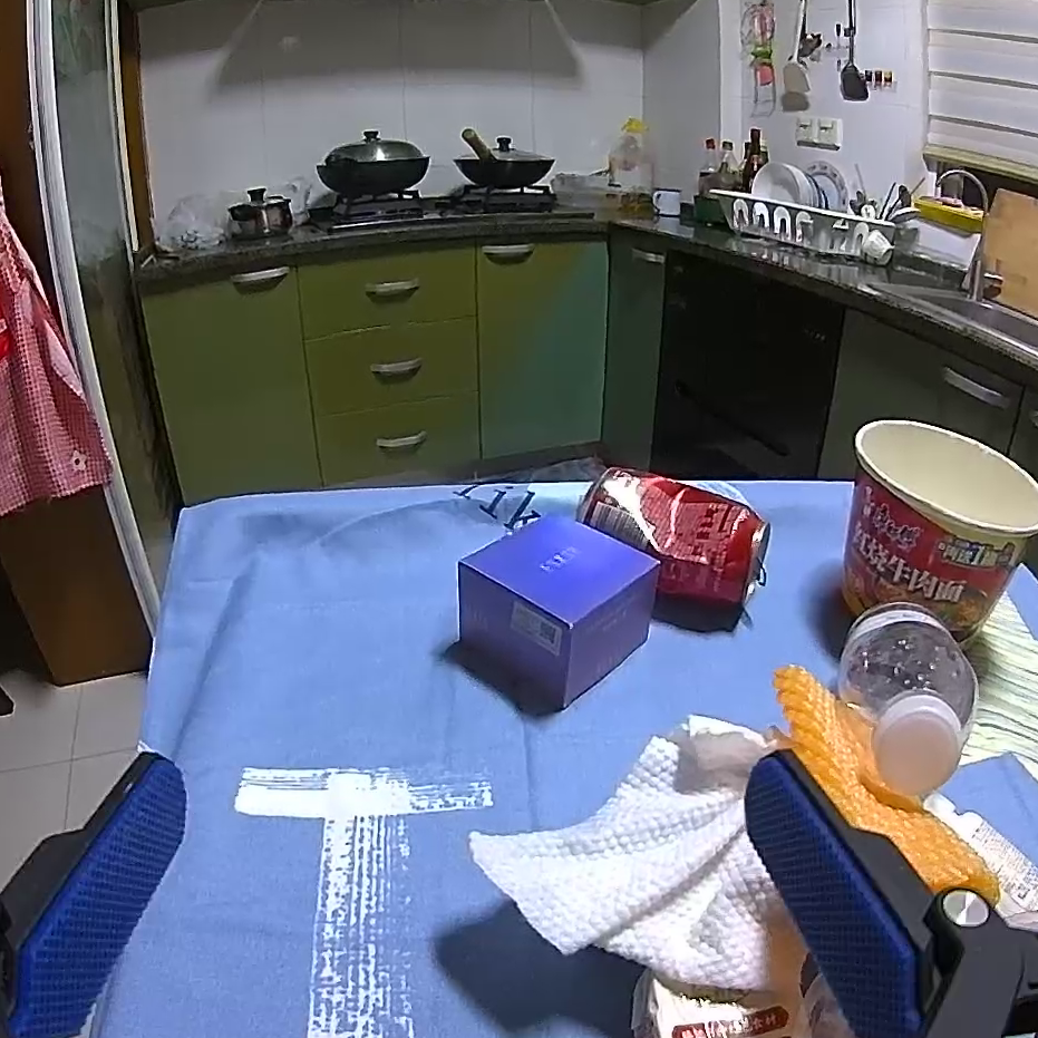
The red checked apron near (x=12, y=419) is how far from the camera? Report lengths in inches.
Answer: 37.5 inches
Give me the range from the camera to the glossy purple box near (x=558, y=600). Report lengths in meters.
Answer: 0.325 meters
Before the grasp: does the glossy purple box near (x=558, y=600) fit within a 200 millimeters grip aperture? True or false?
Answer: true
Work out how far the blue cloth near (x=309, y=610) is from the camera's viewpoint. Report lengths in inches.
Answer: 16.3 inches
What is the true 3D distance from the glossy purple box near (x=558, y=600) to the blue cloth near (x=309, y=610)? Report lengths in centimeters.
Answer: 16.4 centimeters
